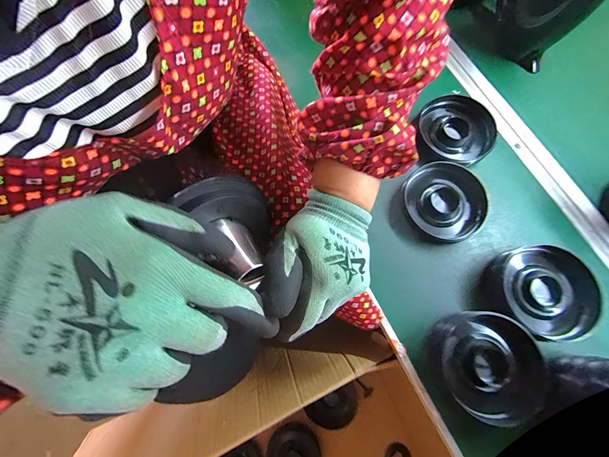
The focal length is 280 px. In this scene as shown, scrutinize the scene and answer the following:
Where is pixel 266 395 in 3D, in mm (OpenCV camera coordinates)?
(-59, 257, 437)

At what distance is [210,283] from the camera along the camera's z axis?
0.16 metres

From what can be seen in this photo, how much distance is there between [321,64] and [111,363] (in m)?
0.23

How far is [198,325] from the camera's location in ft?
0.51

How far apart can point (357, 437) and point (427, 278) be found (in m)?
0.54

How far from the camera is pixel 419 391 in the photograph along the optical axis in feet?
1.24

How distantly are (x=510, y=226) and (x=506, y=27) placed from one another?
1.246 ft

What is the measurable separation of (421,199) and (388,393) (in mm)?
529

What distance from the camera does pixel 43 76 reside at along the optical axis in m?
0.15

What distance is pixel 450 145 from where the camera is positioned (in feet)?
1.53

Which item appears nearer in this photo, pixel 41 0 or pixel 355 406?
pixel 41 0

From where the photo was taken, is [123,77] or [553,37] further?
[553,37]

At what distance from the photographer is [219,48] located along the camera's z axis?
200mm

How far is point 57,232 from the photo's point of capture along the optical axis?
0.13 metres

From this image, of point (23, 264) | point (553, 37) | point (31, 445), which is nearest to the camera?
point (23, 264)

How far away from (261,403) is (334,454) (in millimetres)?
438

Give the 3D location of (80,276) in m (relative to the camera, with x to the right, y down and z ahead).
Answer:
(-0.098, 0.021, 0.124)

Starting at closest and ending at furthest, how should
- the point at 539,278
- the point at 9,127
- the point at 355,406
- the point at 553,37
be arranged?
the point at 9,127, the point at 539,278, the point at 553,37, the point at 355,406

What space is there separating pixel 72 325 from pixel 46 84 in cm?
13.3

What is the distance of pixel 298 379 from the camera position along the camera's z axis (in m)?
0.43

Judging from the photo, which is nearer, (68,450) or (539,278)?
(539,278)

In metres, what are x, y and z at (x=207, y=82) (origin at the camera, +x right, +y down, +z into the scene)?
(-0.071, -0.107, 0.208)

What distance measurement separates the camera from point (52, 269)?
12.3 centimetres
